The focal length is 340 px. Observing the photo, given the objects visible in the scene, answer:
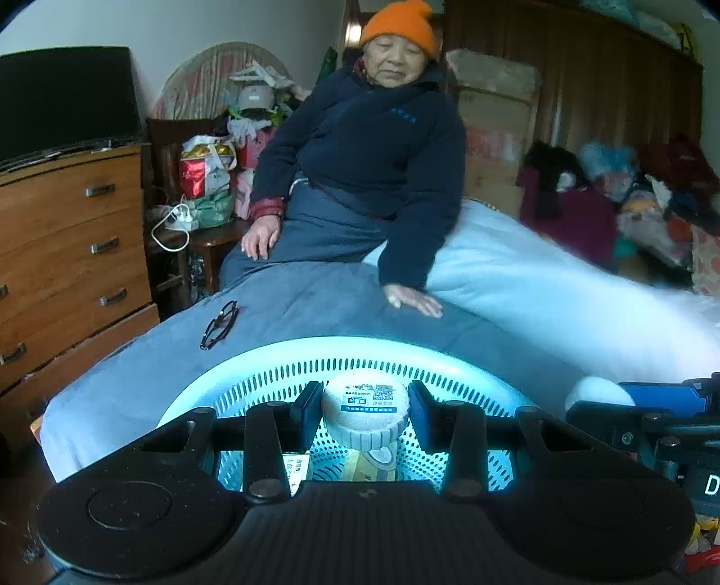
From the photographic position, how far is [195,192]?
1398 mm

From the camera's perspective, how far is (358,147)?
2.541 ft

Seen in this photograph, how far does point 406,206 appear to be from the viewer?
0.82 m

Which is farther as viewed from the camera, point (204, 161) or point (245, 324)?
point (204, 161)

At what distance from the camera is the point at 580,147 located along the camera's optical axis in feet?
5.54

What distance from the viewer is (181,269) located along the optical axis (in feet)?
4.45

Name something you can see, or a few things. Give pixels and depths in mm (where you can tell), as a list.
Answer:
- light blue perforated basket (360, 356)
- person (374, 149): 768 mm
- white ribbed cap (366, 401): 123 mm

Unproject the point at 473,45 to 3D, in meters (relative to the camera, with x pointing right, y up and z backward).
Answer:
(0.727, 1.775, -1.694)

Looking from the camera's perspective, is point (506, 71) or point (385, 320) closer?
point (385, 320)

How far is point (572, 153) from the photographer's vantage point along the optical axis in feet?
5.06

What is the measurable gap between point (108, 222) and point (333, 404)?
1232mm

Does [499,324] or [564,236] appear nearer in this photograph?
[499,324]

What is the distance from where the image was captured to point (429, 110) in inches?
28.10

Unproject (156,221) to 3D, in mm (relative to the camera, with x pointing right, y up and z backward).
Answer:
(-969, 397, -1306)

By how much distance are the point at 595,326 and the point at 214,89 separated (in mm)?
2117

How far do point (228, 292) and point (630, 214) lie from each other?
6.347 ft

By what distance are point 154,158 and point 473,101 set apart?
5.788ft

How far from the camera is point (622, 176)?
1348 millimetres
